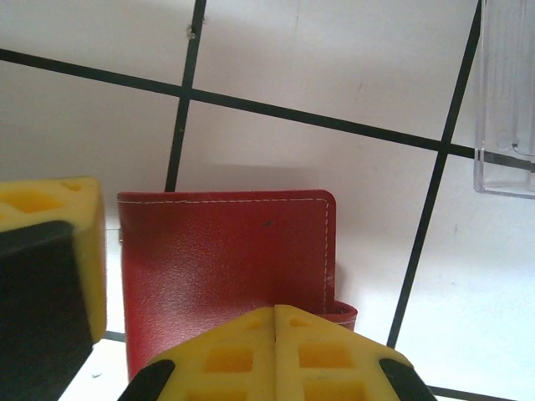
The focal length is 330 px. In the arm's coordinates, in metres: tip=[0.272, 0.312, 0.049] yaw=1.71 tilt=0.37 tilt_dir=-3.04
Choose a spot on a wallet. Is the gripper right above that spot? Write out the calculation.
Wallet: at (225, 259)
Where the gripper would land: (273, 298)
Offset right in the picture ~ -0.016 m
Offset up in the picture ~ 0.014 m
Picture right, in the arm's axes = (cos(yaw), sin(yaw)) = (cos(1.71), sin(1.71)) = (-0.139, 0.990)
Picture up, in the arm's axes = (-sin(yaw), cos(yaw)) = (-0.990, -0.139)
Move = offset right * picture right + offset up * picture up = -0.016 * (-0.139, 0.990) + 0.014 * (-0.990, -0.139) = (-0.012, -0.018) m
New position = tip + move = (0.272, 0.312) + (-0.012, -0.018) = (0.260, 0.294) m
Length of the move = sqrt((-0.012)**2 + (-0.018)**2) = 0.022 m
Lined up (within 0.02 m)? 0.022 >= 0.02, so no
